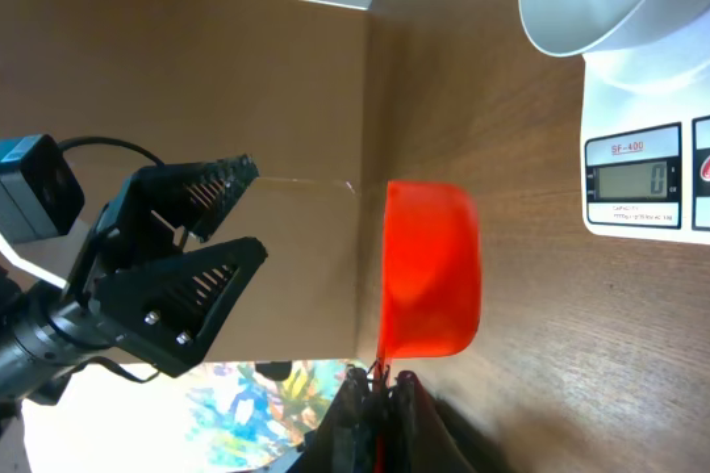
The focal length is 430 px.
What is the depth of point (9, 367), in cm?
25.0
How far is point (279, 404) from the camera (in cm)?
247.5
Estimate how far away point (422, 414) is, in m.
0.070
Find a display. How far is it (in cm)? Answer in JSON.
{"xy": [634, 181], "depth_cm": 25.1}
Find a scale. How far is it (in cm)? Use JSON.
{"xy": [698, 133], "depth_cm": 21.2}
